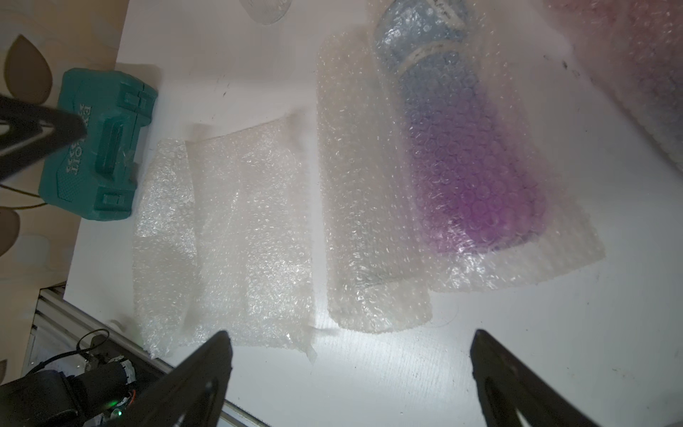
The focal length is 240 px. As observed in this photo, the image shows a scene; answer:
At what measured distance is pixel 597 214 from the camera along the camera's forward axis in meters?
0.234

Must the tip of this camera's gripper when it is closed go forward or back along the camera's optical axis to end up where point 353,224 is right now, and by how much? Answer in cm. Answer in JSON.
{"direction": "forward", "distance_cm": 13.3}

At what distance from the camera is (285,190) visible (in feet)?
1.118

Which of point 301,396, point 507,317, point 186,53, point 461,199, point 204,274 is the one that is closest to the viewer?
point 461,199

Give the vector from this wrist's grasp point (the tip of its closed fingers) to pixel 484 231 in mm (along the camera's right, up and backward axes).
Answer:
(105, 37, -82)

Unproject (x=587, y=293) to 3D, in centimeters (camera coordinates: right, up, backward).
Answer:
(23.8, -7.4, -23.2)

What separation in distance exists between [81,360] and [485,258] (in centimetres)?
70.2

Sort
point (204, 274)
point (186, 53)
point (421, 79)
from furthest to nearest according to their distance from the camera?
point (186, 53)
point (204, 274)
point (421, 79)

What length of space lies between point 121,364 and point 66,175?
1.123ft

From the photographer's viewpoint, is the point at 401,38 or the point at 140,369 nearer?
the point at 401,38

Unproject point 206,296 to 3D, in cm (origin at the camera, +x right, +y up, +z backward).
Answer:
(-21.0, -12.3, -36.9)

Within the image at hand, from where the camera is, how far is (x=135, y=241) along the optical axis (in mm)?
421

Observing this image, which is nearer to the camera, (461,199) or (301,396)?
(461,199)

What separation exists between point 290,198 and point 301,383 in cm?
22.9

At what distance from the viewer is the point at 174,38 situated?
17.65 inches

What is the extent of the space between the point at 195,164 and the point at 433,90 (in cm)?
37.5

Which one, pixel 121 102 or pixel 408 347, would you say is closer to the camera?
pixel 408 347

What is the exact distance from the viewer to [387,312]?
204 millimetres

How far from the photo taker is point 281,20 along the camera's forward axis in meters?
0.374

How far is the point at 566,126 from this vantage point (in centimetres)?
24.8

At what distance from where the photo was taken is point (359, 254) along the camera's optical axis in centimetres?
22.0

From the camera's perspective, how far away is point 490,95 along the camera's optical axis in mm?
199

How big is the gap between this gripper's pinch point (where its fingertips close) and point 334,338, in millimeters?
233

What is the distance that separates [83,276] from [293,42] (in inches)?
23.60

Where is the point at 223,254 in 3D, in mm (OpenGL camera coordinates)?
(-181, -62, -366)

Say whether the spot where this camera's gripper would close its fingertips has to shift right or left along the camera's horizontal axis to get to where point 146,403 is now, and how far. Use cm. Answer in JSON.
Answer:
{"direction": "left", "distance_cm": 5.2}

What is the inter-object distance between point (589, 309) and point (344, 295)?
0.238 m
